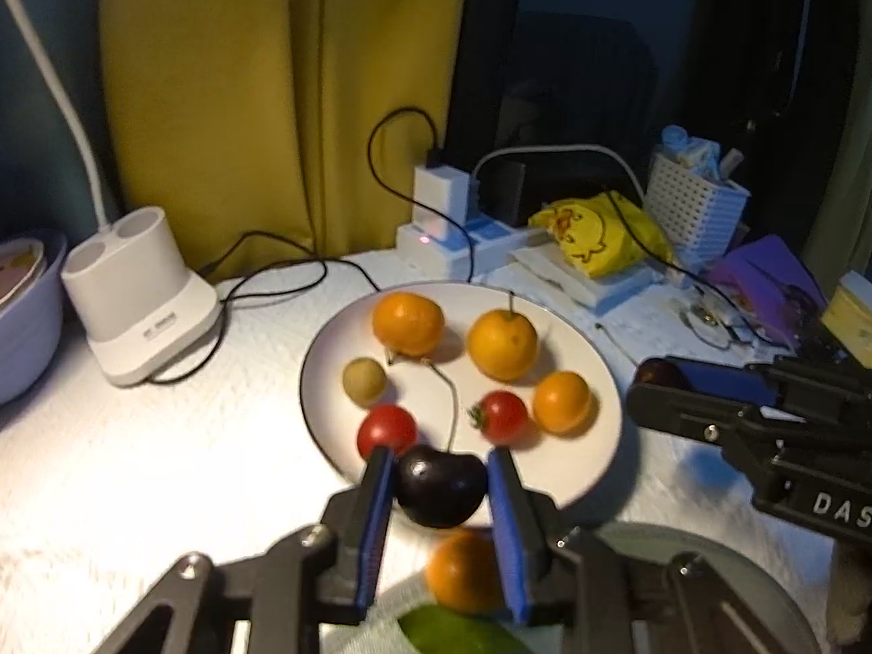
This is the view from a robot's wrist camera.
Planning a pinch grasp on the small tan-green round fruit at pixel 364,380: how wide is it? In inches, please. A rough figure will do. 1 inch
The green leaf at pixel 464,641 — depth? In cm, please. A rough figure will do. 14 centimeters
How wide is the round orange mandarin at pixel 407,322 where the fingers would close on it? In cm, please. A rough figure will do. 4 centimeters
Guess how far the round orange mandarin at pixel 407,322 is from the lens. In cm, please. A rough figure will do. 23 centimeters
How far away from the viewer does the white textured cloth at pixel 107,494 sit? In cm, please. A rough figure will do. 16 centimeters
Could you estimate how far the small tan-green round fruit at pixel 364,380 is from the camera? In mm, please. 214 millimeters
